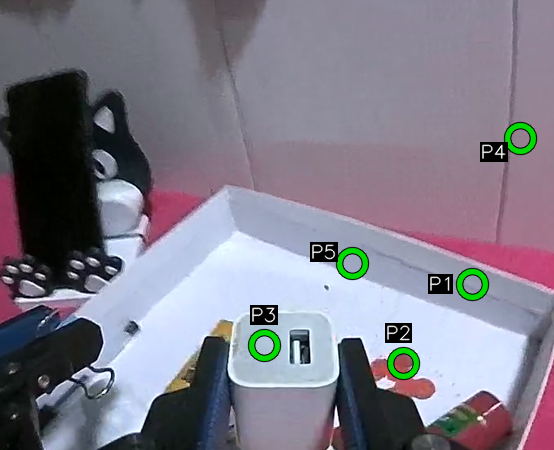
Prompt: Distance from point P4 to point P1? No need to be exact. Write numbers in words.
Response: ten centimetres

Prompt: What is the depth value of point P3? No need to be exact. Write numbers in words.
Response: twelve centimetres

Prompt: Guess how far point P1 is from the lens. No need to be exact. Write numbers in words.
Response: twenty-eight centimetres

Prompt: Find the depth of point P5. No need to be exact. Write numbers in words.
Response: thirty-four centimetres

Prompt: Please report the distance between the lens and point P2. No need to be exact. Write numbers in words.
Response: twenty-eight centimetres

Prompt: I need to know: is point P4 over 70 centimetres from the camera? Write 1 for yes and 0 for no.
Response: 0

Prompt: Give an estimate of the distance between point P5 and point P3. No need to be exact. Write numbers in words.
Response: twenty-three centimetres

